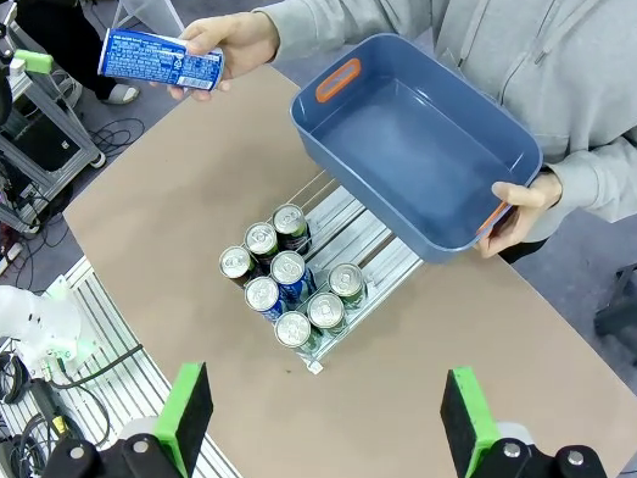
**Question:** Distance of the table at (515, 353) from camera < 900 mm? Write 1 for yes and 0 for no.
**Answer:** 1

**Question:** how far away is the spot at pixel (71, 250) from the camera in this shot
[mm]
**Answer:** About 1895 mm

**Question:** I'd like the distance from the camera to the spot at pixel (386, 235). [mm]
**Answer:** About 780 mm

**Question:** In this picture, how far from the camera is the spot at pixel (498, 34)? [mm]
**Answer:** About 498 mm

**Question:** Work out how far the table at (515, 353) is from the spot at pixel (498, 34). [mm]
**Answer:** About 508 mm

